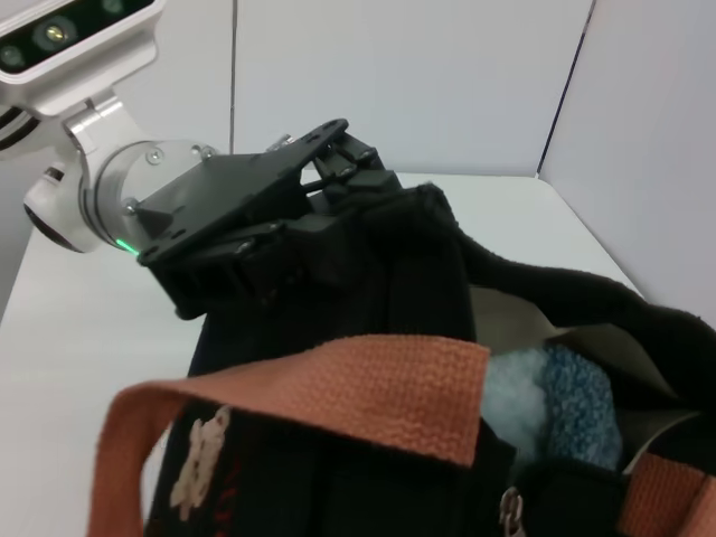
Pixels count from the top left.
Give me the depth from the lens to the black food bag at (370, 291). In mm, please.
around 171 mm
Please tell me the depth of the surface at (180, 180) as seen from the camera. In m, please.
around 0.274 m
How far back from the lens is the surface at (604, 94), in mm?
around 749 mm
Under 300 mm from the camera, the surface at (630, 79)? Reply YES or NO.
NO
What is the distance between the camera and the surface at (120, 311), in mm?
around 562 mm
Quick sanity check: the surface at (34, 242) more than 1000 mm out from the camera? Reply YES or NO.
NO
